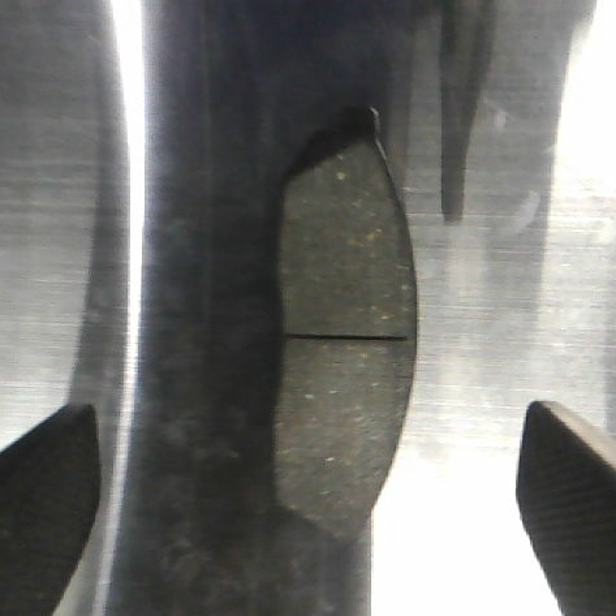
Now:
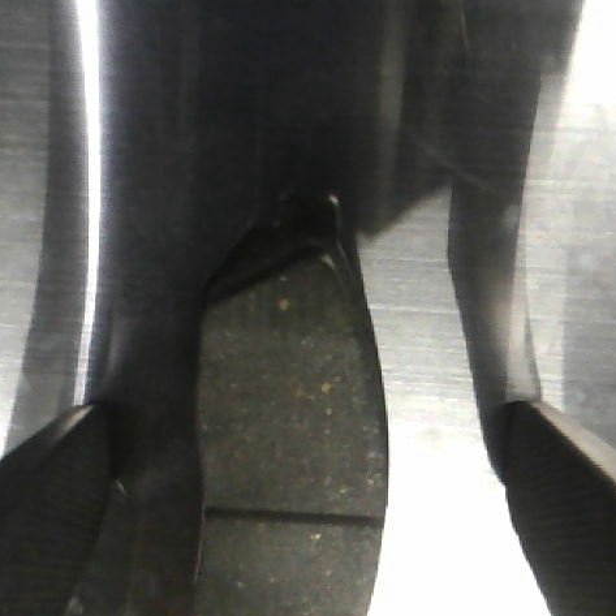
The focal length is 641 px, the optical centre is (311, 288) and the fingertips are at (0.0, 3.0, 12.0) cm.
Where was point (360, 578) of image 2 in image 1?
[398, 388]
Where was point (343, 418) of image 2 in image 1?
[383, 260]
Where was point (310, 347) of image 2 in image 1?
[359, 207]
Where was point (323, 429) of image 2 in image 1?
[369, 269]
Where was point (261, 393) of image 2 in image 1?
[324, 244]
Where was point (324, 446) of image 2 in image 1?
[370, 282]
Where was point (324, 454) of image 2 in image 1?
[370, 288]
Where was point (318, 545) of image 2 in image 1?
[366, 361]
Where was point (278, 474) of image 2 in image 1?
[337, 306]
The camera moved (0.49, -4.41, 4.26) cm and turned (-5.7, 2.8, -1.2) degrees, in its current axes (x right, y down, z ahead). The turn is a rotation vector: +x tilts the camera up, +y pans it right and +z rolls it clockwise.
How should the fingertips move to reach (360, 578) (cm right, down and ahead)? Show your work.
In image 1: (398, 388)
Lens distortion: small
With the camera's turn undone = (398, 388) rotated by (5.7, -2.8, 1.2) degrees = (364, 325)
Shift in y = 325 - 578 = -253 px
Pixels from centre = 325 - 288 = 37 px
Depth = (focal length · move down - pixels from centre · move ahead) / shift = (641 · (-4.41) - 37 · 4.26) / (-253) = (-2826.81 - 157.62) / (-253) = -2984.43 / (-253) = 11.8 cm
Right of the camera = (x - centre x) · depth / focal length = (360 - 311) · 11.8 / 641 = 0.9 cm
Down from the camera = (y - centre y) · depth / focal length = (578 - 288) · 11.8 / 641 = 5.3 cm
Offset = (right, down, depth) - fingertips = (0.9, 5.3, 11.8) - (0.0, 3.0, 12.0) = (0.9, 2.3, -0.2) cm
Between the fingers? no
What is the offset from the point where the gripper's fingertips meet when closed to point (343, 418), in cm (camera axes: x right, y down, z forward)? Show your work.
In image 1: (383, 260)
Lens distortion: small
With the camera's turn undone = (383, 260) rotated by (5.7, -2.8, 1.2) degrees = (353, 197)
Shift in y = 197 - 418 = -221 px
Pixels from centre = 197 - 288 = -91 px
Depth = (focal length · move down - pixels from centre · move ahead) / shift = (641 · (-4.41) - (-91) · 4.26) / (-221) = (-2826.81 - (-387.66)) / (-221) = -2439.15 / (-221) = 11.0 cm
Right of the camera = (x - centre x) · depth / focal length = (343 - 311) · 11.0 / 641 = 0.5 cm
Down from the camera = (y - centre y) · depth / focal length = (418 - 288) · 11.0 / 641 = 2.2 cm
Offset = (right, down, depth) - fingertips = (0.5, 2.2, 11.0) - (0.0, 3.0, 12.0) = (0.5, -0.8, -1.0) cm
Between the fingers? maybe
